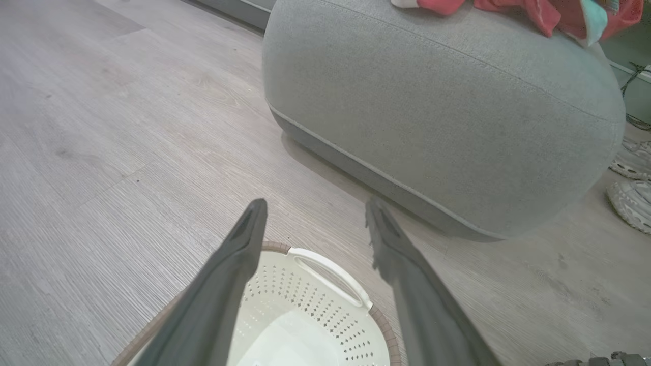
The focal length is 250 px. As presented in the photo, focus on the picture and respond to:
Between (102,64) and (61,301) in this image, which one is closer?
(61,301)

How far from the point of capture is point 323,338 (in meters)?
0.385

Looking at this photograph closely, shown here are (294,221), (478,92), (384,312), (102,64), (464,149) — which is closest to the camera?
(478,92)

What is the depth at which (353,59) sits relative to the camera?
38.6cm

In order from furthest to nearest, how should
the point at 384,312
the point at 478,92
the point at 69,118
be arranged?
the point at 69,118, the point at 384,312, the point at 478,92

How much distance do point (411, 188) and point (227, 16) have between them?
116.5 cm

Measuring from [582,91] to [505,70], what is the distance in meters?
0.097

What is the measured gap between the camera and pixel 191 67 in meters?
0.821

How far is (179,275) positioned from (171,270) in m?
0.017

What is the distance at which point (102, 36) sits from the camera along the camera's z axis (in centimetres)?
86.2

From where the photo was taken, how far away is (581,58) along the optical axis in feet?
1.008

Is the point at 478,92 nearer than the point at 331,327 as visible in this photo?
Yes

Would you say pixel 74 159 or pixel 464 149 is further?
pixel 74 159

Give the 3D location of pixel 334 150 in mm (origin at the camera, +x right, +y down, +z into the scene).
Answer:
(24, -52, 517)

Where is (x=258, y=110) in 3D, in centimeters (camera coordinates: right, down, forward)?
(-19.1, -19.2, 73.2)

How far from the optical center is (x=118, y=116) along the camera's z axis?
631mm

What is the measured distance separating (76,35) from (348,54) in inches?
42.50

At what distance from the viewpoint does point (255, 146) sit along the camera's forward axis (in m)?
0.640

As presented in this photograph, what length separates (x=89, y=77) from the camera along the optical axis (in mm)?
709

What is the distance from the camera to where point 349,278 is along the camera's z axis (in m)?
0.288

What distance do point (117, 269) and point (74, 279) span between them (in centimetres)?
6.5

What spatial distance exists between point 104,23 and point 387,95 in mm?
1194

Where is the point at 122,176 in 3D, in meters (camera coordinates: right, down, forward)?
(-0.430, 0.001, 0.524)
